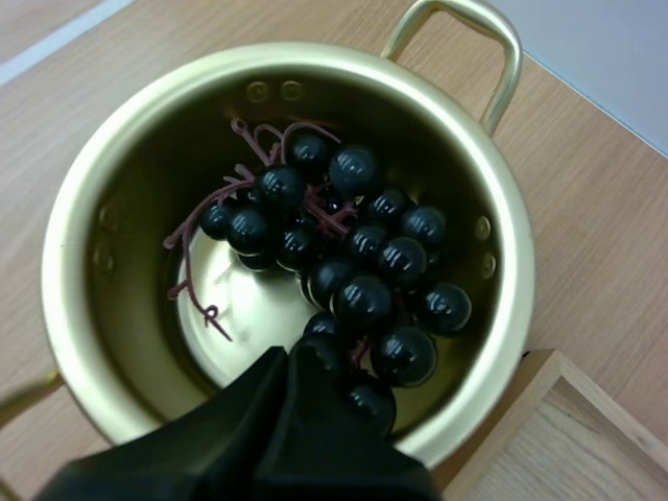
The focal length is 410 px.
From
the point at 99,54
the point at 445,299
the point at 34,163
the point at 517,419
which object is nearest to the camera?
the point at 445,299

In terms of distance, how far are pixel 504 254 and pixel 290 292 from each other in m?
0.101

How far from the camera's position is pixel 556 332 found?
200 mm

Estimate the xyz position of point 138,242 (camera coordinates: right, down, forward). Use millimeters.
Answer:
(-80, -5, 163)

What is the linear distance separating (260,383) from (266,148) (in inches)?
4.74

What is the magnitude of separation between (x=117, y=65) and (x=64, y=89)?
0.107 feet

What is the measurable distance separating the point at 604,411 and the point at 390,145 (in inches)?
5.64

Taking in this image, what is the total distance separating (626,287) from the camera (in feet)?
0.683

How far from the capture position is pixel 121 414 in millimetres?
114

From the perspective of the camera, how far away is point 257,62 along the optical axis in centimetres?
15.6

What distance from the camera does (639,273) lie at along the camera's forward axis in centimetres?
21.1

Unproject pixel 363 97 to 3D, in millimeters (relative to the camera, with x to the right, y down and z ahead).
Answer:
(11, -62, 160)

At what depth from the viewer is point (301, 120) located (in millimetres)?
175

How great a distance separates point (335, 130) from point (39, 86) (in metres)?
0.183

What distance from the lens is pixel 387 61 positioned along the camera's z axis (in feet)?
0.510

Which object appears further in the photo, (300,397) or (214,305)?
(214,305)

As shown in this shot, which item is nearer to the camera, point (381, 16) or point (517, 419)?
point (517, 419)

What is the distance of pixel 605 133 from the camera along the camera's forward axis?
0.774 ft

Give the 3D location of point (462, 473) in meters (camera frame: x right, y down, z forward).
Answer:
(0.049, 0.086, 0.157)

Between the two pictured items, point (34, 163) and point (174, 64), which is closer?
point (34, 163)

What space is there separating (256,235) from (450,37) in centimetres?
18.9

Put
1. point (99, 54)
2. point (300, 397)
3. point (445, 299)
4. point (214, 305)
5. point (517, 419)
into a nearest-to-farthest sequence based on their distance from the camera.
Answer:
point (300, 397), point (445, 299), point (517, 419), point (214, 305), point (99, 54)

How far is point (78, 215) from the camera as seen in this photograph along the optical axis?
133 millimetres
